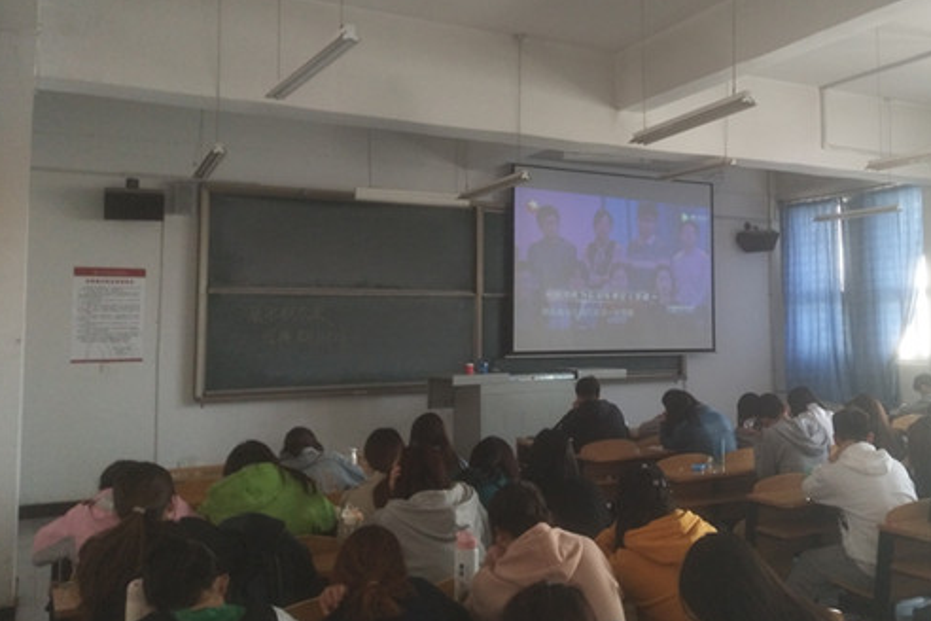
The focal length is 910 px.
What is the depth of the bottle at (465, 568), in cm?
310.9
